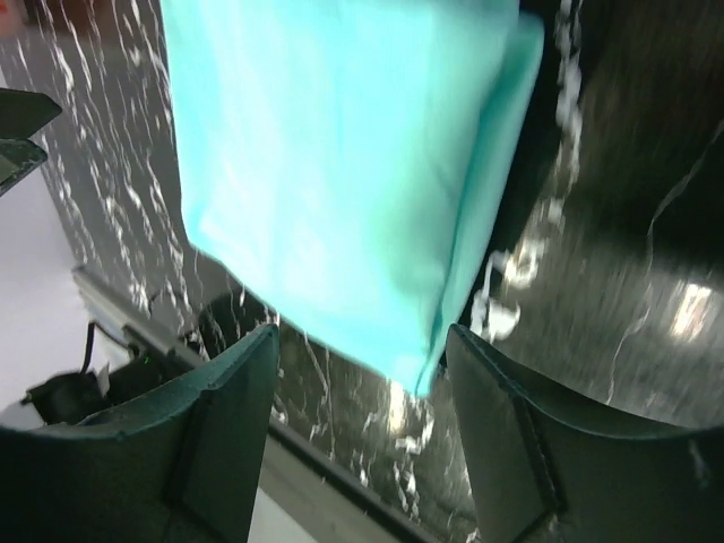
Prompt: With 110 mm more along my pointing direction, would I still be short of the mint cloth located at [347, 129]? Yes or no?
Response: no

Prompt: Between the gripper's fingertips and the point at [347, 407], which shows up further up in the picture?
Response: the gripper's fingertips

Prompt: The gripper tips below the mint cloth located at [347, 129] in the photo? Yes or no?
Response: yes

